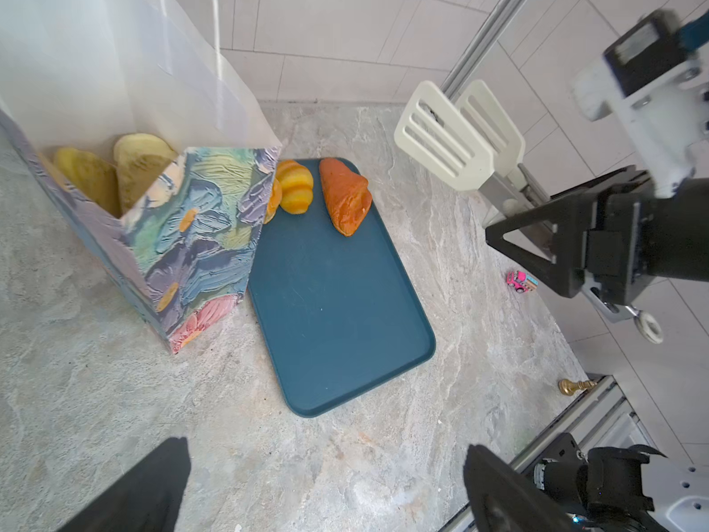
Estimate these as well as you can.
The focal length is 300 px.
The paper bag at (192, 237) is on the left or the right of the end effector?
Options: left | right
left
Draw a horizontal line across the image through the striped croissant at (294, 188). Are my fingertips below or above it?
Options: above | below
below
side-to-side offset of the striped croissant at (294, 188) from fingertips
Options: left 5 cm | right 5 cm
left 5 cm
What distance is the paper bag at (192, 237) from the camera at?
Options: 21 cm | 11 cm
21 cm
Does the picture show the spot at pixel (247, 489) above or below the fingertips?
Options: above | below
below
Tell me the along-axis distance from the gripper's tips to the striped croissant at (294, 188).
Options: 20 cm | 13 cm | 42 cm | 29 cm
42 cm
